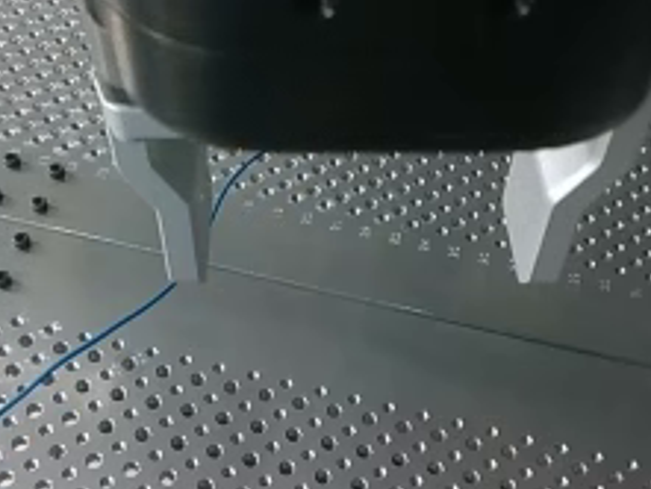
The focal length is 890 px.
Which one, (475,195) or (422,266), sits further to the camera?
(475,195)

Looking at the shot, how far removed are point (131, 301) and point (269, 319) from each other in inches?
3.28

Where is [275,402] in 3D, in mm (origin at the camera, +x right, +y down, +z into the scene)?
(-28, 89, 504)

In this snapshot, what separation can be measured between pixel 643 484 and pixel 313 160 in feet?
0.950

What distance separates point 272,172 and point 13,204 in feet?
0.560

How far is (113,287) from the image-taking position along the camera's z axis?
0.534m

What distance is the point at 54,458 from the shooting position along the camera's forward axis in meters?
0.465

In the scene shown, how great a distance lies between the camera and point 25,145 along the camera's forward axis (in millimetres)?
591

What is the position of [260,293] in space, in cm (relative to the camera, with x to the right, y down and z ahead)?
(-4.0, 3.0, 54.8)

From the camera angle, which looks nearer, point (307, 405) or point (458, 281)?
point (307, 405)

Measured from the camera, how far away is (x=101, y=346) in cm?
50.9

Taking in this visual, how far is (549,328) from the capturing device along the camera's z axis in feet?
1.849

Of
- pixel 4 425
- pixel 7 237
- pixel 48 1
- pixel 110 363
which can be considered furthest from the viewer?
pixel 48 1

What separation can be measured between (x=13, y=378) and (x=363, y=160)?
27.7 cm

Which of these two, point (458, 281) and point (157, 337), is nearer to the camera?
point (157, 337)

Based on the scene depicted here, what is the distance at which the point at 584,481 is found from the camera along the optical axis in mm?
504

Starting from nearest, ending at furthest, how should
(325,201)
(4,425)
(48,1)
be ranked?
(4,425)
(325,201)
(48,1)

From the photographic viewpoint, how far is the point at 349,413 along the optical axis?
0.507 metres

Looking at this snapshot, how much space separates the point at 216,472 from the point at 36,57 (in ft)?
1.127

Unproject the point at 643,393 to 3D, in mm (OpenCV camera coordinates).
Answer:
(190, 89, 545)

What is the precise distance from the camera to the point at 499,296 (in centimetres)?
57.4

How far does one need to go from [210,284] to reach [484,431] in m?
0.183

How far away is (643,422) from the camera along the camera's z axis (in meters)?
0.533
